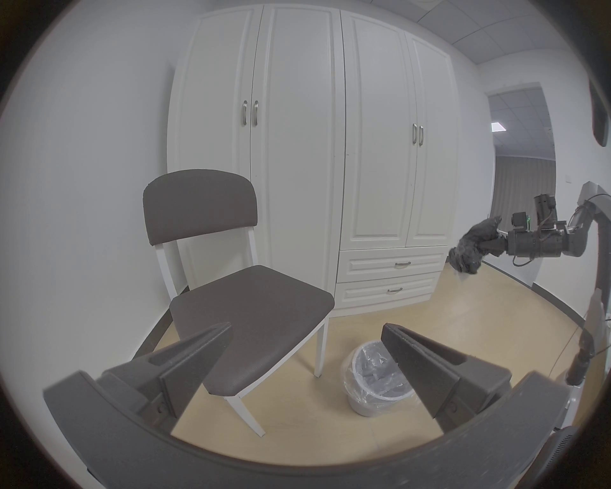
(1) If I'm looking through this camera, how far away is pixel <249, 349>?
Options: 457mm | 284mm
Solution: 284mm
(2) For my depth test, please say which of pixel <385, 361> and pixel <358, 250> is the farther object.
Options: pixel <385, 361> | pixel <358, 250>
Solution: pixel <358, 250>
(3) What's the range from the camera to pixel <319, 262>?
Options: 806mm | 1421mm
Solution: 806mm
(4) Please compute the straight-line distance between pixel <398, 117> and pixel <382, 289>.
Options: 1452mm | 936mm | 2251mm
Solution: 936mm
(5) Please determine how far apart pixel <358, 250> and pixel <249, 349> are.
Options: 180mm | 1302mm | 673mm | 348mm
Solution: 673mm
